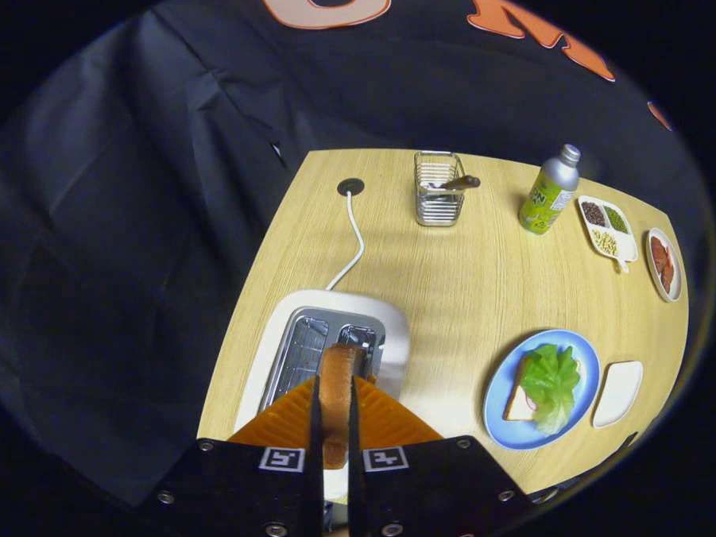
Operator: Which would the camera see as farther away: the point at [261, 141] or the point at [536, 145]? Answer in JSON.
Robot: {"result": "point at [261, 141]"}
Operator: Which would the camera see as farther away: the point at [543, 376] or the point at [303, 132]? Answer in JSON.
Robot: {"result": "point at [303, 132]"}
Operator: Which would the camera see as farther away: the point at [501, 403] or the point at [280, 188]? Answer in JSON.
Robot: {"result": "point at [280, 188]"}
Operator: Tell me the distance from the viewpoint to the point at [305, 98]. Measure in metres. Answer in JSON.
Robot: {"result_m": 0.607}
